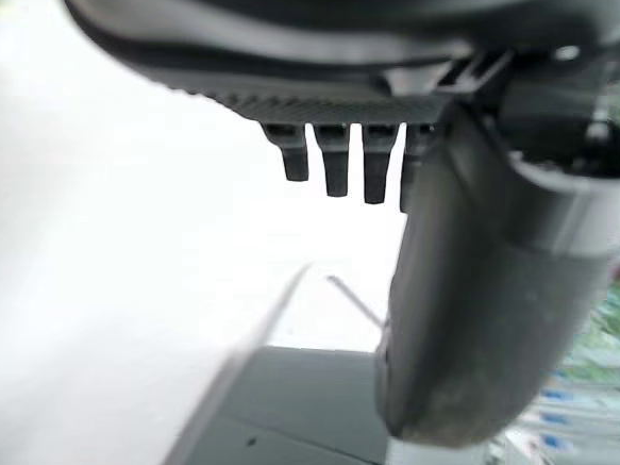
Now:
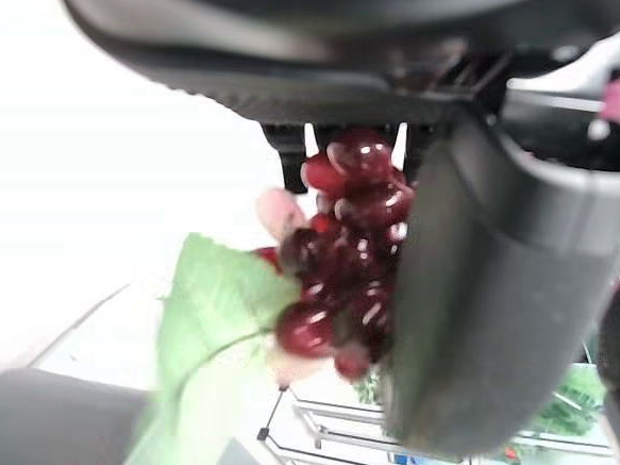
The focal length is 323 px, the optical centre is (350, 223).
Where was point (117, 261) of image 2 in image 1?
[294, 250]
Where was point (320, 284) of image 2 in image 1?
out of view
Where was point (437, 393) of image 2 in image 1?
on the gripper
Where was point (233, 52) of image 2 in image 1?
on the gripper
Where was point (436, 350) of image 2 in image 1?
on the gripper
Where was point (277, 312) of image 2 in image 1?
out of view
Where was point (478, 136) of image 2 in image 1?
on the gripper
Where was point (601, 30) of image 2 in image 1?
on the gripper
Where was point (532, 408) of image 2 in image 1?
on the gripper
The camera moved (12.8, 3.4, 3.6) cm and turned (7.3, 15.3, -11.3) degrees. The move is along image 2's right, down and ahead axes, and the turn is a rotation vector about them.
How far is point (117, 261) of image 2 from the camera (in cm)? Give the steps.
Same point in image 1: (294, 250)
Lens distortion: small
Corrected for the turn = (294, 250) rotated by (-7.3, -15.3, 11.3) degrees = (188, 274)
Parallax in x = 188 − 117 = 71 px
Pixels from centre = 188 − 350 = -162 px
Depth = (focal length × move right − pixels from centre × move ahead) ÷ parallax = (323 × 12.8 − (-162) × 3.6) ÷ 71 = (4134.4 − (-583.2)) ÷ 71 = 4717.6 ÷ 71 = 66.4 cm
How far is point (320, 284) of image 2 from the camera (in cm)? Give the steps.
Same point in image 1: out of view, so can't triangulate
Estimated depth ≈ 10.4 cm
